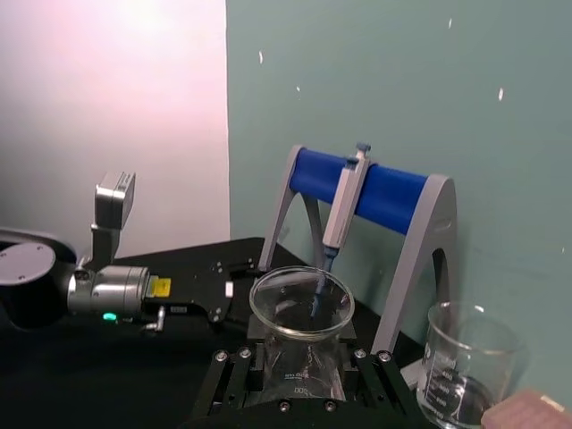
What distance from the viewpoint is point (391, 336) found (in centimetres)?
38.7

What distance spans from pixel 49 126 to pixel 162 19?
39.9cm

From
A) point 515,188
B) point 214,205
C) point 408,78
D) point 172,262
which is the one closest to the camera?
point 515,188

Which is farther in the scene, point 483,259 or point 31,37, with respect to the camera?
point 31,37

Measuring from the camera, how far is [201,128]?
1040 mm

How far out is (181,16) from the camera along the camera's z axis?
92.4 cm

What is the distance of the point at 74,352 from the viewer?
481mm

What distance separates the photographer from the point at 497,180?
1.320 ft

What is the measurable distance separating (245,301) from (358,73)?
0.405 metres

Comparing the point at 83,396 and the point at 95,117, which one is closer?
the point at 83,396

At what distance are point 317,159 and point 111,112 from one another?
66.8 cm

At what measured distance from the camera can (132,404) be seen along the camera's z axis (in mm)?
402

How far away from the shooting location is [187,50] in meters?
0.956

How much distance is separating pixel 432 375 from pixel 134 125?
3.016 ft

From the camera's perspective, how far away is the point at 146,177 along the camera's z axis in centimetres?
102.0

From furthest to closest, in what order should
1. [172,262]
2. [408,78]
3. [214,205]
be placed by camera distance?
[214,205], [172,262], [408,78]

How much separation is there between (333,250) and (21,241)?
36.3cm

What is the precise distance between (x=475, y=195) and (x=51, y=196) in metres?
1.000

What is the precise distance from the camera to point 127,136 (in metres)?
0.965

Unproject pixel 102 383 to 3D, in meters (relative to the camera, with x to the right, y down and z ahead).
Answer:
(-0.223, 0.209, 0.429)

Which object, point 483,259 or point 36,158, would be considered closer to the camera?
point 483,259

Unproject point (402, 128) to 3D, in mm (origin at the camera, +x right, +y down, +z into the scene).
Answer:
(173, -125, 509)

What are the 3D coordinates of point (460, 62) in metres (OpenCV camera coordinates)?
(0.214, -0.184, 0.421)
